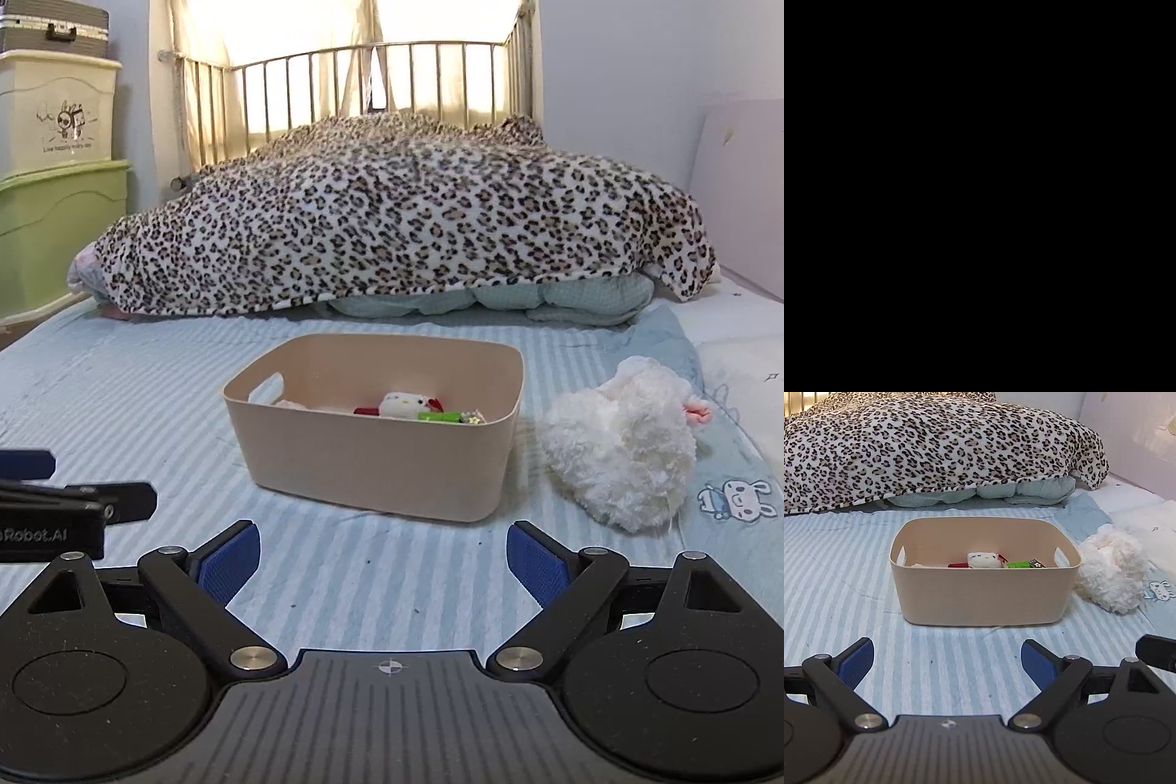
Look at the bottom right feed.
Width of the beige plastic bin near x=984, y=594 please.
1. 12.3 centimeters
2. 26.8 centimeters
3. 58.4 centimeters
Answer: 2
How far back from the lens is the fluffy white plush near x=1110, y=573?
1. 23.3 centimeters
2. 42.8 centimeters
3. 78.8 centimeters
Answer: 2
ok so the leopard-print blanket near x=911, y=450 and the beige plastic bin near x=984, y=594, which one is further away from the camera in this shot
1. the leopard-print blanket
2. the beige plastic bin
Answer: 1
